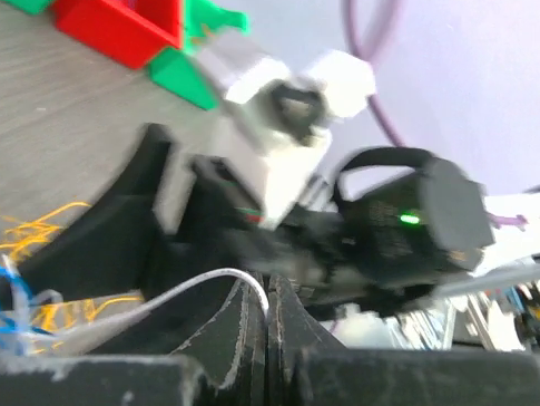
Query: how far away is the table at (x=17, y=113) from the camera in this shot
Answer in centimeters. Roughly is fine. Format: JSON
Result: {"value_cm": 41}
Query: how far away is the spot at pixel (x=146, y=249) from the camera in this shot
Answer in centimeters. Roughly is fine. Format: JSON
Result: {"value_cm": 24}
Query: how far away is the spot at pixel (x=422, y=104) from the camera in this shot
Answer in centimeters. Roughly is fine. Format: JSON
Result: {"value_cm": 70}
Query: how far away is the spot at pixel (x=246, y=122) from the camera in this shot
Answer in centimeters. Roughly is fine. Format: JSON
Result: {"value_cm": 17}
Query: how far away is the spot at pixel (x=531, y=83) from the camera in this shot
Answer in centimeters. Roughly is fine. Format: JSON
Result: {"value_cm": 62}
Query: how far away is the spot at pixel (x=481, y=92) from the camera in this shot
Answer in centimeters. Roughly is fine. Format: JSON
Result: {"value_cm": 66}
